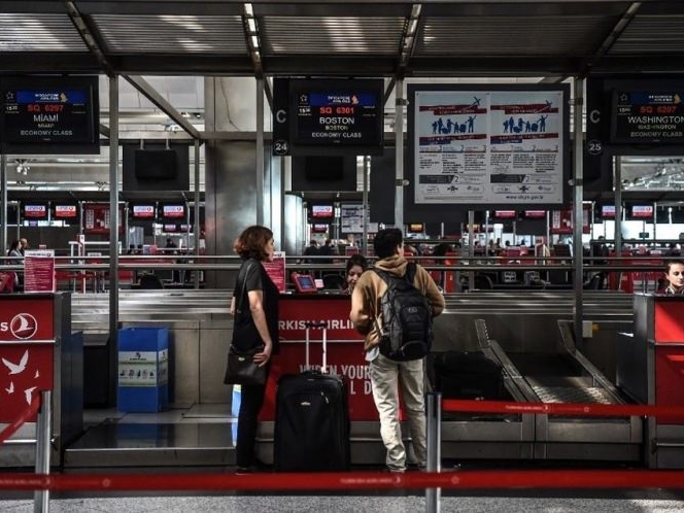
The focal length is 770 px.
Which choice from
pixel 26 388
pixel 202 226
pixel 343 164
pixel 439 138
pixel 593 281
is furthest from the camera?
pixel 202 226

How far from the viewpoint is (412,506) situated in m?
4.70

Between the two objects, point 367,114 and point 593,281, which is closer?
point 367,114

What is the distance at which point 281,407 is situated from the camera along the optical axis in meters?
5.18

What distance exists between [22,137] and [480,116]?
4.25 m

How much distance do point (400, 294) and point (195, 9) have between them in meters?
2.70

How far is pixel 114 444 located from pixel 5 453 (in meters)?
0.77

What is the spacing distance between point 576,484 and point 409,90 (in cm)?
476

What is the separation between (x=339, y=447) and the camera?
5.13 meters

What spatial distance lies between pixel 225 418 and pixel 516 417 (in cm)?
247

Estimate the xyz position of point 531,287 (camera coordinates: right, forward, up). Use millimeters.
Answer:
(3570, 14553, -594)

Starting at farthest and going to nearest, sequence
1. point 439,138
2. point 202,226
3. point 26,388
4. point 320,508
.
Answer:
point 202,226, point 439,138, point 26,388, point 320,508

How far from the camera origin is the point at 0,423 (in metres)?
5.58

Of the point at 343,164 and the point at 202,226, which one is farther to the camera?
the point at 202,226

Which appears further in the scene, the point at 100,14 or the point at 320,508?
the point at 100,14

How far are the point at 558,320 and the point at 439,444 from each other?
13.7 ft

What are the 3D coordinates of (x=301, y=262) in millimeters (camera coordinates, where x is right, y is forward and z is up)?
(-812, 15330, -113)

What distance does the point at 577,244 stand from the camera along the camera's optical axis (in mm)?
7104

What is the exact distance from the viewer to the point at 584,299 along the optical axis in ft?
32.9

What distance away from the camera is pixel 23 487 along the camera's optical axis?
113 inches

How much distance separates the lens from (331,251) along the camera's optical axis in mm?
17077

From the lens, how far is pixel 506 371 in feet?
22.0

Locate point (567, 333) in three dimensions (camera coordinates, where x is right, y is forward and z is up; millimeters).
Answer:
(2145, 7346, -731)
